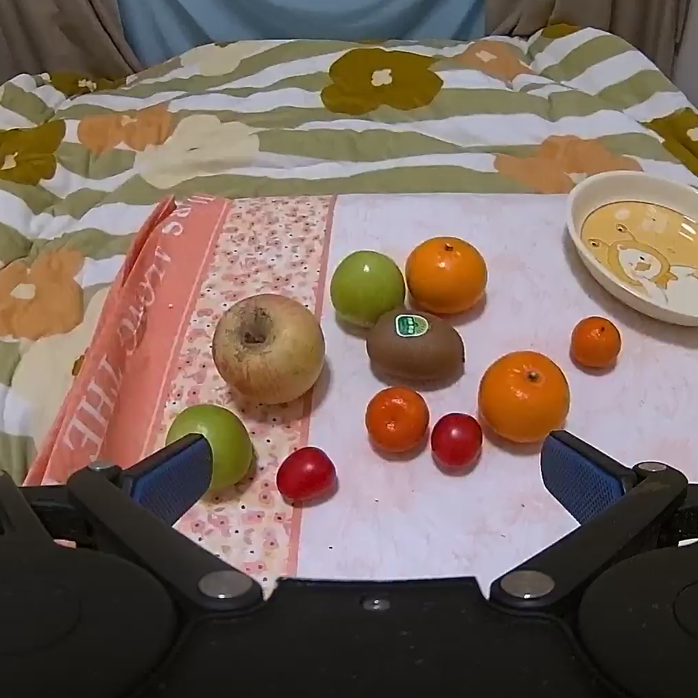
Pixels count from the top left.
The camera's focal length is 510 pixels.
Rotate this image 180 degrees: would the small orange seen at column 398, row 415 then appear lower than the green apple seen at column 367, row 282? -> no
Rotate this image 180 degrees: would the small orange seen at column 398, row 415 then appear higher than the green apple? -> yes
